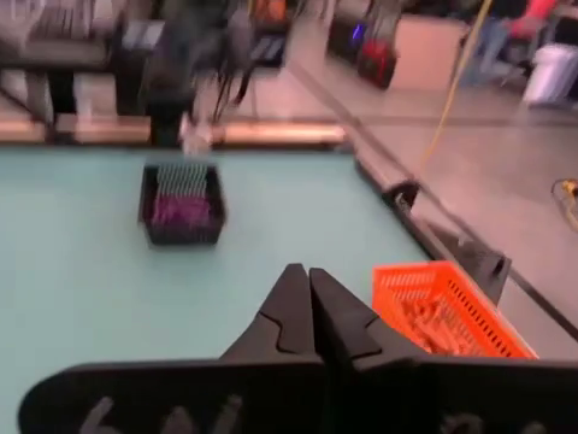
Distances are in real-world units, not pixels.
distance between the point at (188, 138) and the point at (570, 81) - 5449 millimeters.
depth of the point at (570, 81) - 4661 millimeters.
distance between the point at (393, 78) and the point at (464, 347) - 4206 millimeters.
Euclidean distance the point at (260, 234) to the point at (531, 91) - 5472 millimeters.
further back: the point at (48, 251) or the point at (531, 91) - The point at (531, 91).
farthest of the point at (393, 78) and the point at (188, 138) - The point at (393, 78).
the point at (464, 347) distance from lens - 439 millimeters.
